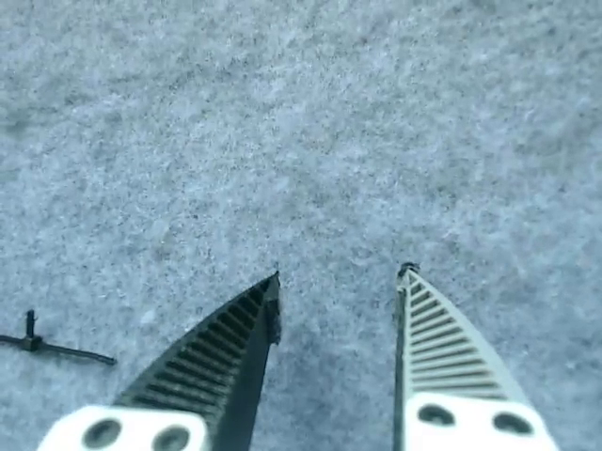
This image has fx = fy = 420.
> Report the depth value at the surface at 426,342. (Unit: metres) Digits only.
0.097
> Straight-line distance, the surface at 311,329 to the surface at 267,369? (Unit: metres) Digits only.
0.019
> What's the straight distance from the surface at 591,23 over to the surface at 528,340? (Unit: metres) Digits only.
0.098
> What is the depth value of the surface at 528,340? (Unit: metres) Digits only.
0.117
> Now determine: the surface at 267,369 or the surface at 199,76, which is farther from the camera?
surface at 199,76
